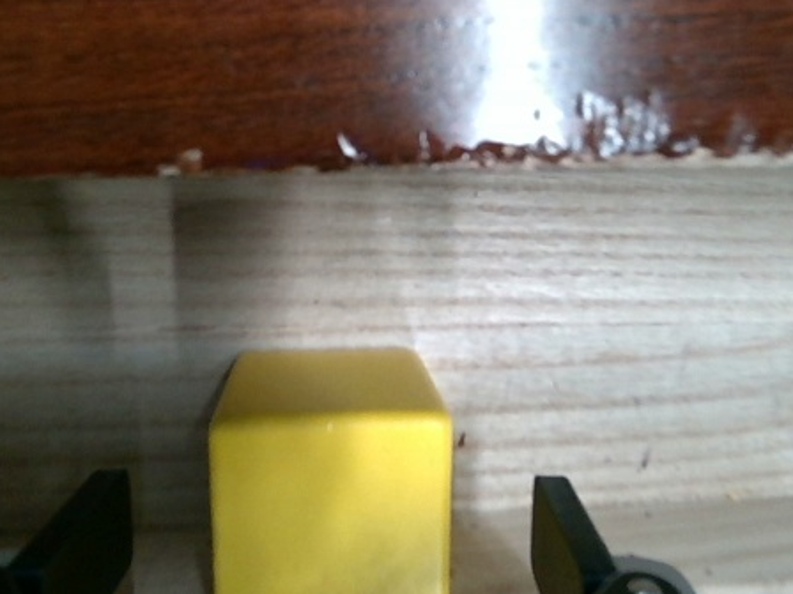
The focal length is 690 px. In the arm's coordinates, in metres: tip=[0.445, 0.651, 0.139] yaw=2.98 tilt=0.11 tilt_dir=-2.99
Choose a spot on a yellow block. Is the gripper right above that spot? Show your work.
Yellow block: at (330, 442)
Spot straight below the gripper: (338, 492)
Gap right in the image: about -0.003 m
Gap up in the image: about 0.022 m
Image right, in the arm's axes = (cos(yaw), sin(yaw)) = (cos(2.98), sin(2.98)) = (-0.987, 0.161)
Image up, in the arm's axes = (-sin(yaw), cos(yaw)) = (-0.161, -0.987)
Move = gap right * image right + gap up * image up = -0.003 * (-0.987, 0.161) + 0.022 * (-0.161, -0.987) = (-0.001, -0.022) m
Target = tip + move = (0.445, 0.651) + (-0.001, -0.022) = (0.444, 0.629) m
Length of the move = sqrt((-0.001)^2 + (-0.022)^2) = 0.022 m
Lined up (within 0.02 m)? 0.022 >= 0.02, so no
